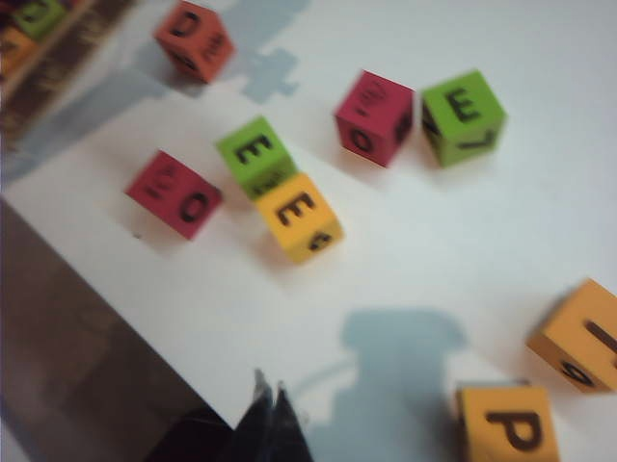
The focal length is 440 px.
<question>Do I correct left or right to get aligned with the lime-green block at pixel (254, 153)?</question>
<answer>Left</answer>
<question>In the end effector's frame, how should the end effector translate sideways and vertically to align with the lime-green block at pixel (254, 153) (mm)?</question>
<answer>Left 49 mm, then down 59 mm</answer>
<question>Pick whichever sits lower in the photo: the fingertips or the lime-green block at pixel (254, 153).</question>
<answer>The fingertips</answer>
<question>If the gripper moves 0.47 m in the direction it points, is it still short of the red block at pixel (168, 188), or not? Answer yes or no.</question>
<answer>No</answer>
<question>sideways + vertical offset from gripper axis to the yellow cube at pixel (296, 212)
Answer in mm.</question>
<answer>Left 10 mm, then down 89 mm</answer>
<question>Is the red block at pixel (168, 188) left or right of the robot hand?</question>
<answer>Left</answer>
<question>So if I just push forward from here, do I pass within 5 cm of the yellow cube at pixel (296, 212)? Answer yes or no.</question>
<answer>No</answer>
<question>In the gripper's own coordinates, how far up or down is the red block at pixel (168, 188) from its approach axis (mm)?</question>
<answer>Down 86 mm</answer>
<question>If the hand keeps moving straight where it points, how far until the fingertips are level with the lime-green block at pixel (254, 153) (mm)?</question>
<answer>Approximately 291 mm</answer>
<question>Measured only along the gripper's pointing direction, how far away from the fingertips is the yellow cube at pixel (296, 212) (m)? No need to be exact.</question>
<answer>Approximately 0.24 m</answer>
